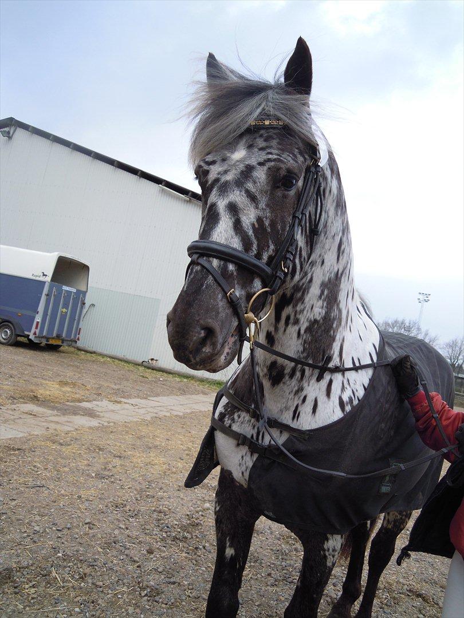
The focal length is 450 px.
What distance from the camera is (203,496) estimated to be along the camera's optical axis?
4.61 m

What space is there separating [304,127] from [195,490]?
4.04 m

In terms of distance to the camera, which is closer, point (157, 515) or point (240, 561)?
point (240, 561)

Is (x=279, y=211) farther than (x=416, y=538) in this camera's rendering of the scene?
No

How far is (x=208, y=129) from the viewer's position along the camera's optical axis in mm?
1794

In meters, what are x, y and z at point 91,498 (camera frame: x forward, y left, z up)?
(3.89, 1.22, -1.65)

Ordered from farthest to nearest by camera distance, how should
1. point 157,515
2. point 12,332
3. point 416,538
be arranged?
point 12,332, point 157,515, point 416,538

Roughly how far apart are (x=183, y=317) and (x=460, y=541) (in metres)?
1.33

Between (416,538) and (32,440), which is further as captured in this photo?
(32,440)

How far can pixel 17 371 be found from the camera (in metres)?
9.44

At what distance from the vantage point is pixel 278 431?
192 cm

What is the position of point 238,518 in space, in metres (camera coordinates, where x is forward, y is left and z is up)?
(2.05, -0.03, -0.96)

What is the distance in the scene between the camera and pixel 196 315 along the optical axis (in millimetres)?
1372

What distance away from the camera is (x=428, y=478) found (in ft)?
8.32

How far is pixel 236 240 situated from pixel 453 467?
1.23 m

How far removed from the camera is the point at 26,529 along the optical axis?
316 centimetres

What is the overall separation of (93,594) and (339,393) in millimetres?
1956

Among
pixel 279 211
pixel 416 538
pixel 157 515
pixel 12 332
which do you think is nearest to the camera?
pixel 279 211

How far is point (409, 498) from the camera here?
7.64 ft

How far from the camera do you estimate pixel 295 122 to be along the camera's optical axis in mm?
1759

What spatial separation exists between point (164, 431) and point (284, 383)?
539 centimetres

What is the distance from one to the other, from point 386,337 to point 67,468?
3296mm

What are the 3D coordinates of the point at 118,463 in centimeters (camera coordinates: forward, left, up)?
(493, 125, -170)
